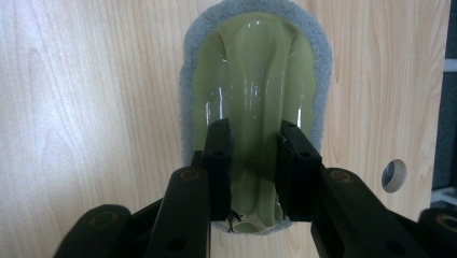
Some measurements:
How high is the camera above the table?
21.4cm
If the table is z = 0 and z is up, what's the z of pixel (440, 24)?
0.0cm
